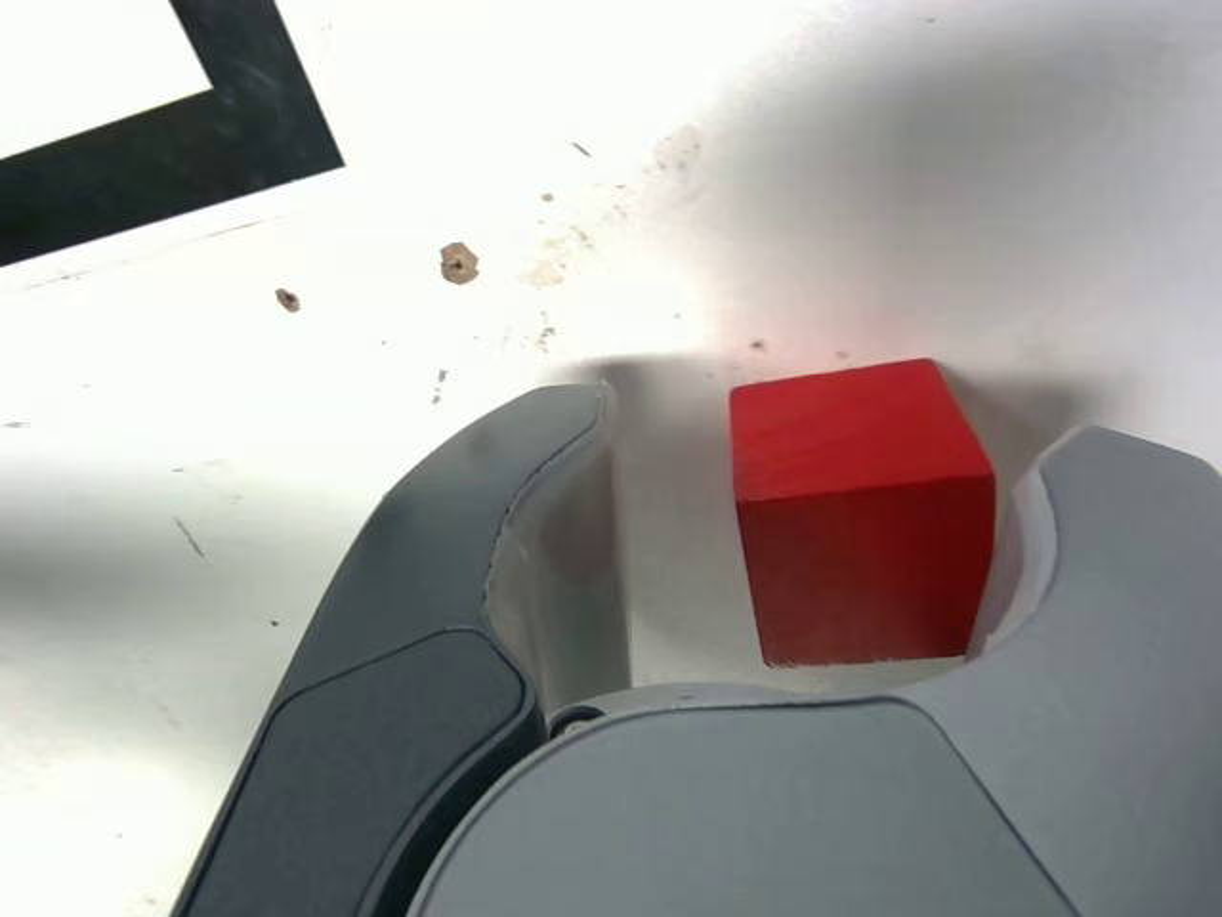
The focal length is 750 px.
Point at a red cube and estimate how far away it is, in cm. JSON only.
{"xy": [863, 472], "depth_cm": 11.4}
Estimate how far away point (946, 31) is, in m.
0.11
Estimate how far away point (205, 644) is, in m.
0.22
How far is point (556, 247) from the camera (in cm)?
14.0
